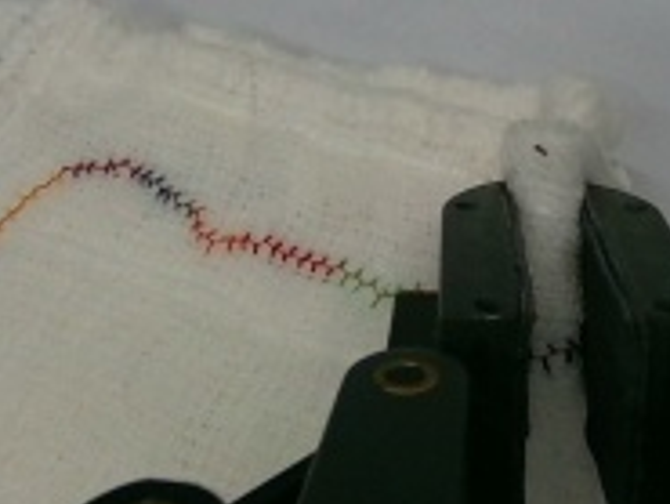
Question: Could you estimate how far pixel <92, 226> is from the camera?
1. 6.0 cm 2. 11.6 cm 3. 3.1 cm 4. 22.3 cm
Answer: 2

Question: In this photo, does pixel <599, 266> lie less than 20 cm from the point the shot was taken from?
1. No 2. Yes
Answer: 2

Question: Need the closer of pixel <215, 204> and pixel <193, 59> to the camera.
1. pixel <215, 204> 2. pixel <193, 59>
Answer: 1

